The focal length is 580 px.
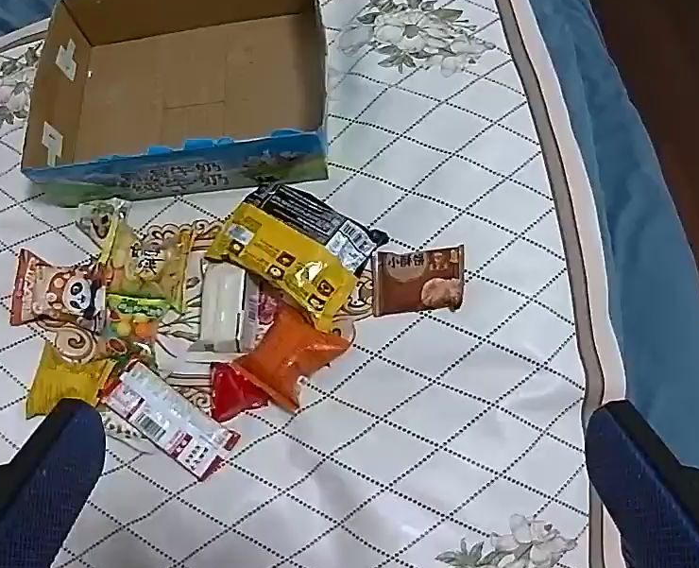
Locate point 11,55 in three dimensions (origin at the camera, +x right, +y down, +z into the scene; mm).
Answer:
(-466, -304, 659)

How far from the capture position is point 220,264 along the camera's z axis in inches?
22.89

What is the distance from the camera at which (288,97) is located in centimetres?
63.2

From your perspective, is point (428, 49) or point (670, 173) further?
point (670, 173)

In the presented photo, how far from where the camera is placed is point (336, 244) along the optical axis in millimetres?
559

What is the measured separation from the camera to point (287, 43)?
65.2 cm

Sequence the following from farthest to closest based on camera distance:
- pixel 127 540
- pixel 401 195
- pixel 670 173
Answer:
1. pixel 670 173
2. pixel 401 195
3. pixel 127 540

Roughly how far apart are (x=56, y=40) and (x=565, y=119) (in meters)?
0.601

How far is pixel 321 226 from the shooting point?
56.5cm

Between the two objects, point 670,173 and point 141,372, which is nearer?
point 141,372

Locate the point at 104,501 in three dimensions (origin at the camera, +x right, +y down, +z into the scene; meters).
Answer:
(-0.225, 0.206, 0.483)

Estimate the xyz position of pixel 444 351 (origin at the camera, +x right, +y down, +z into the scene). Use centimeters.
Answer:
(8.7, 6.2, 52.9)

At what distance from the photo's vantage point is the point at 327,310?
545 mm

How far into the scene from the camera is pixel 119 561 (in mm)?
462

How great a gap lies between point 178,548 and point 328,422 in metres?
0.183

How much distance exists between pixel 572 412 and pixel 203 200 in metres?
0.434

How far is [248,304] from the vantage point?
0.571m

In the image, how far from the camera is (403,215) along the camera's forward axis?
573 mm

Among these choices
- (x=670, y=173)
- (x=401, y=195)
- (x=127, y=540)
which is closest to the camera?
(x=127, y=540)

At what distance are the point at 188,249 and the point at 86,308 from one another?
4.88 inches

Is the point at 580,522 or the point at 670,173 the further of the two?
the point at 670,173

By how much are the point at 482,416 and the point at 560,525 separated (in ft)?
0.433

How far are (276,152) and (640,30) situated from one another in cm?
165.6
